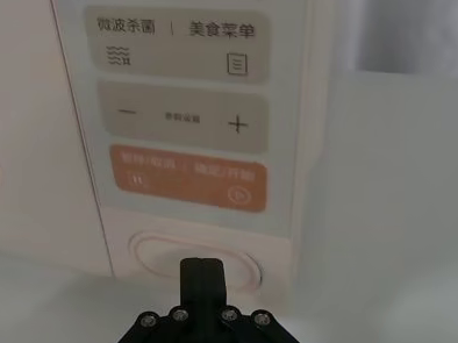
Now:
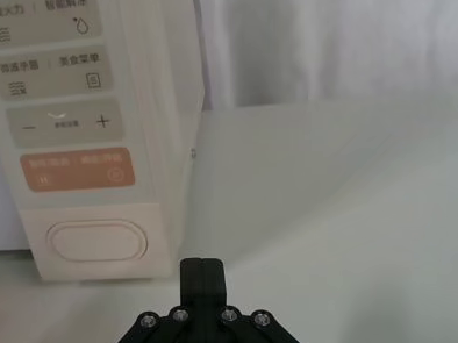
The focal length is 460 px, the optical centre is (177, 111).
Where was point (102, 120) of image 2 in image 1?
[238, 123]
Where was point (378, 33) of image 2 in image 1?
out of view
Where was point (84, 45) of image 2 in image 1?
[234, 9]
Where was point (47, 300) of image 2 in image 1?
[118, 303]
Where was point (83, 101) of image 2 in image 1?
[214, 92]
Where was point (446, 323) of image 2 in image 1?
out of view
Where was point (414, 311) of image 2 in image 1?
out of view
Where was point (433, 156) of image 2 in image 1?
out of view
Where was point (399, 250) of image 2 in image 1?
out of view
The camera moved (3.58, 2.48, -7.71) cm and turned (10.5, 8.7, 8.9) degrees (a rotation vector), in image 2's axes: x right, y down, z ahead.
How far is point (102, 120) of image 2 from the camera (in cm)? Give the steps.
Match in image 1: (238, 123)
Lens distortion: small
Corrected for the turn = (238, 123) rotated by (-10.5, -8.7, -8.9) degrees = (176, 204)
Disparity in y = 204 - 120 = 84 px
Pixels from centre = 204 - 111 = 93 px
Depth = (focal length * move down - pixels from centre * move ahead) / disparity = (460 * 2.48 - 93 * (-7.71)) / 84 = (1140.8 - (-717.03)) / 84 = 1857.83 / 84 = 22.1 cm
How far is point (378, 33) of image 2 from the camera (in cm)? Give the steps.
Match in image 1: out of view, so can't triangulate
Depth by eye ~ 52.4 cm
